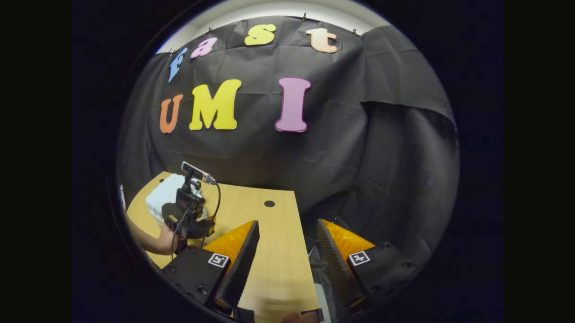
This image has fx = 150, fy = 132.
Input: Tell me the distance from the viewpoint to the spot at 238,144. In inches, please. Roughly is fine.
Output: 30 in.
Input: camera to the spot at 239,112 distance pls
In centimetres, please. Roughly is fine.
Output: 68 cm.
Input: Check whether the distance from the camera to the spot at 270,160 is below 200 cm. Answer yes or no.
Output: Yes.
